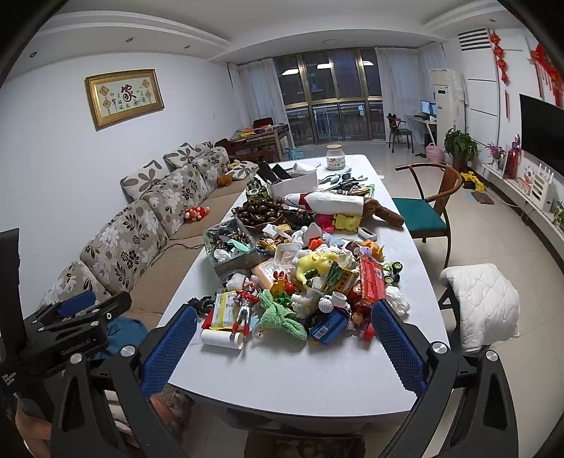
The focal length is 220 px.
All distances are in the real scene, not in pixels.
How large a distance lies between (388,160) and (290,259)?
11.945ft

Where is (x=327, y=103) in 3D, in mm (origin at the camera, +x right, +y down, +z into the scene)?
(986, -3200, 4088)

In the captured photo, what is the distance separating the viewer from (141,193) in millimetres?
1556

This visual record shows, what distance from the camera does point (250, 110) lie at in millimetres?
4145

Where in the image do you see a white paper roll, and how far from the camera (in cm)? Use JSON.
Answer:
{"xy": [221, 339], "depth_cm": 45.4}

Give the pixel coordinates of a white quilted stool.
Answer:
[483, 302]

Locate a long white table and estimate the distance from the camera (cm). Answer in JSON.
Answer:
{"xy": [300, 373], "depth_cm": 38.8}

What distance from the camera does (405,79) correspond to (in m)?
3.041

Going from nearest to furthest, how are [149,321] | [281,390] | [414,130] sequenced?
[281,390], [149,321], [414,130]

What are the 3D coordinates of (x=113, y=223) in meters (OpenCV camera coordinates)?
(-1.252, -0.159, 1.227)

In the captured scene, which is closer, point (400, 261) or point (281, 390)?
point (281, 390)

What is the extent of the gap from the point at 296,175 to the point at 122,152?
164.3 cm

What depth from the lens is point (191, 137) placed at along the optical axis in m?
2.399

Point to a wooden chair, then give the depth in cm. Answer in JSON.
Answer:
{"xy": [427, 208], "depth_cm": 121.4}

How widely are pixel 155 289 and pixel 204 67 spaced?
345.3 cm

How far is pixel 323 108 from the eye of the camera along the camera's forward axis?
4169 mm

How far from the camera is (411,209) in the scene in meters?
1.241

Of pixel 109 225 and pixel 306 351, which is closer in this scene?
pixel 306 351

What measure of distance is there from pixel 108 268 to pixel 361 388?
5.096 ft

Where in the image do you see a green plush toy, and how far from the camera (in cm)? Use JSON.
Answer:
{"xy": [282, 315], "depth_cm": 43.7}

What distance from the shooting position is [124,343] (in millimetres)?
717

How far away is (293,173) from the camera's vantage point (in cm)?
96.3
